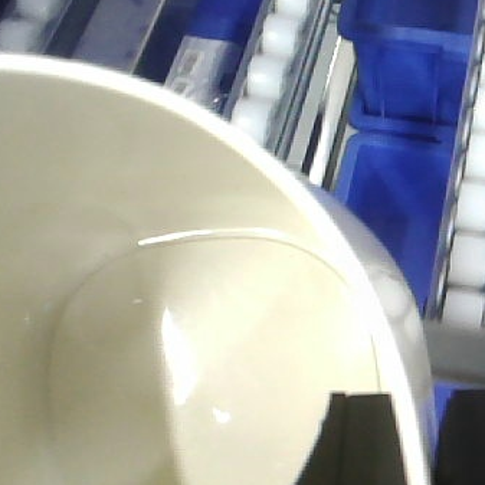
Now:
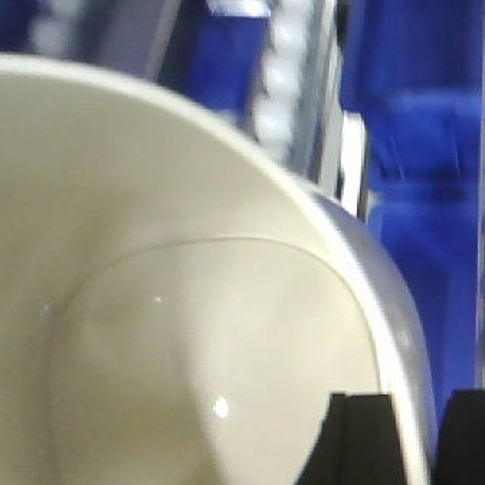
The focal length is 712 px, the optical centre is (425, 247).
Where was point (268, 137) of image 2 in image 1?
[290, 13]
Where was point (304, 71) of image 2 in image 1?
out of view
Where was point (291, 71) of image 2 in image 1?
out of view
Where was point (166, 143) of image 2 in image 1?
moved
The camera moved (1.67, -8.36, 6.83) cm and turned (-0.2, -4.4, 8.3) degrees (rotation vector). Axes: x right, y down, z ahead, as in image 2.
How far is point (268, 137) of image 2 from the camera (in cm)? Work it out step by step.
Same point in image 1: (290, 13)
Lens distortion: small
With the camera's turn undone = (290, 13) rotated by (0.2, 4.4, -8.3) degrees = (314, 31)
Shift in y = 31 - 137 = -106 px
Pixels from centre = 31 - 247 = -216 px
Depth = (focal length · move down - pixels from centre · move ahead) / shift = (712 · (-8.36) - (-216) · 6.83) / (-106) = (-5952.32 - (-1475.28)) / (-106) = -4477.04 / (-106) = 42.2 cm
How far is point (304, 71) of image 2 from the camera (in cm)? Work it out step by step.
Same point in image 1: out of view, so can't triangulate
Estimated depth ≈ 45.2 cm
